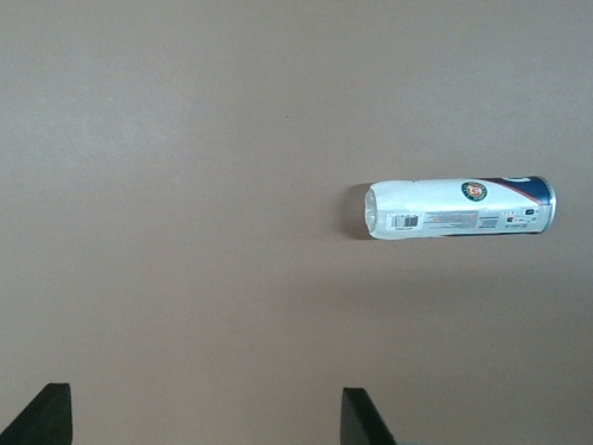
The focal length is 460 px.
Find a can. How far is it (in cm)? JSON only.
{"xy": [460, 205], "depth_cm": 55.2}
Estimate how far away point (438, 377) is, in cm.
66.0
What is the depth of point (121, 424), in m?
0.679
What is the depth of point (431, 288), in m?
0.641
